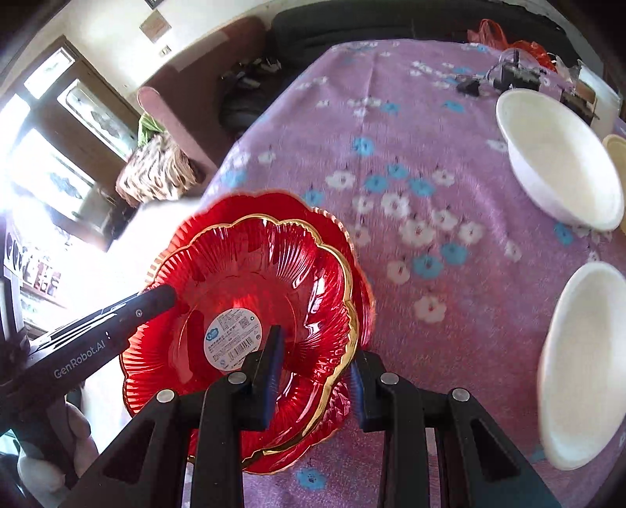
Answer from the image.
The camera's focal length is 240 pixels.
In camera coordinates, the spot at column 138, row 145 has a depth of 1857 millimeters.
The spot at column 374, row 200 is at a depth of 190 millimeters.
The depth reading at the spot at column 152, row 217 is 1811 millimeters.
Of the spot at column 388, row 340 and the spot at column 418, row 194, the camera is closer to the spot at column 388, row 340.
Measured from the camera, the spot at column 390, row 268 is 165 millimeters away.
